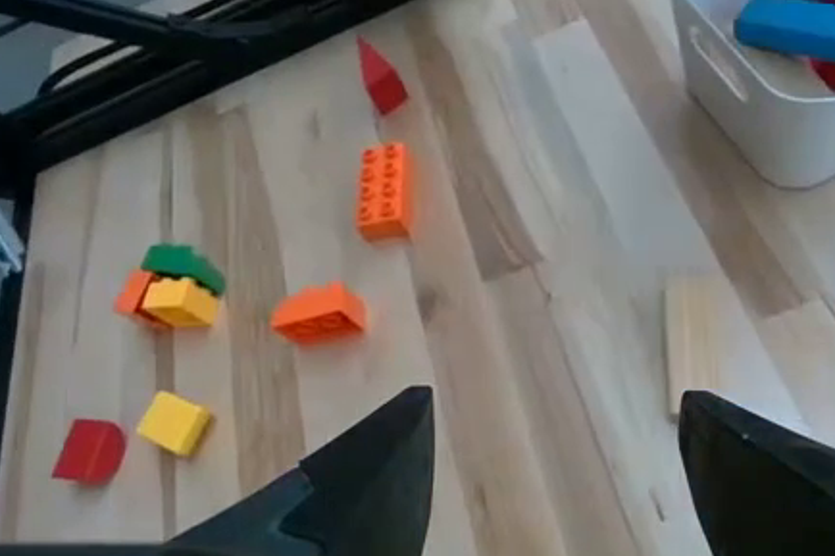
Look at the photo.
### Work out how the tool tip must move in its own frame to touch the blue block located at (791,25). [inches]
5.7 to the right / 3.2 up / 10.6 forward

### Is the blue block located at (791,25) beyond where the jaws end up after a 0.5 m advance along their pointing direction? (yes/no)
no

